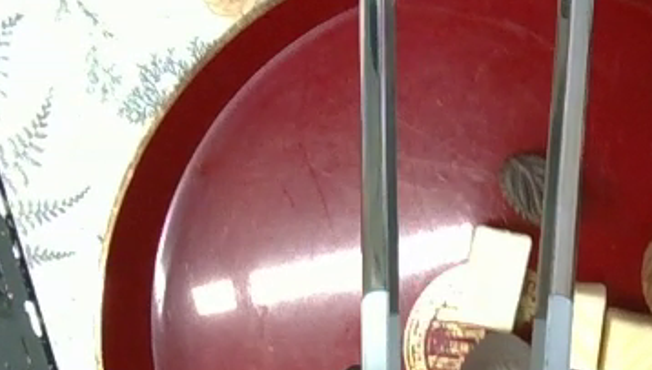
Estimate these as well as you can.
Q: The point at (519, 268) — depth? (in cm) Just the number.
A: 27.9
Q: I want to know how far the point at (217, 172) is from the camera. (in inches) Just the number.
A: 12.8
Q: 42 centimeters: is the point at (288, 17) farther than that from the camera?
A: no
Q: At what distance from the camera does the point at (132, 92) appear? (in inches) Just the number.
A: 13.3
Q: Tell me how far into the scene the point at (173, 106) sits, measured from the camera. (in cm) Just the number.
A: 30.4
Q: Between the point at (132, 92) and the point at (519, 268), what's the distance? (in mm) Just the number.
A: 169
